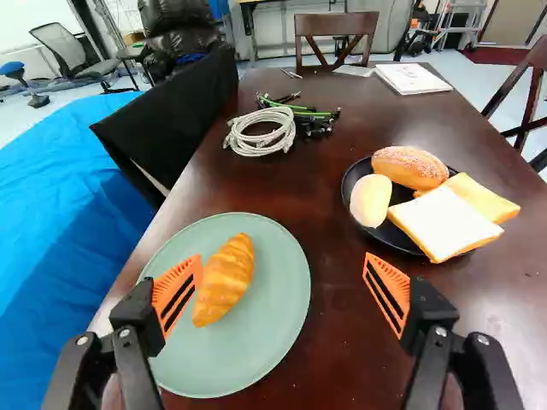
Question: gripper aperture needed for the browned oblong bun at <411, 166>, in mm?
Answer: 73 mm.

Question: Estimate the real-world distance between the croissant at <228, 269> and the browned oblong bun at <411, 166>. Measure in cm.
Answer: 35.3 cm.

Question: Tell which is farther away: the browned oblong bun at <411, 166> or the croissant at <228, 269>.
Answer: The browned oblong bun.

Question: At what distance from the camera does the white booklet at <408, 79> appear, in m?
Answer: 0.733 m.

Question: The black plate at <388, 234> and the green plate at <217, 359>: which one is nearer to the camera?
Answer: The green plate.

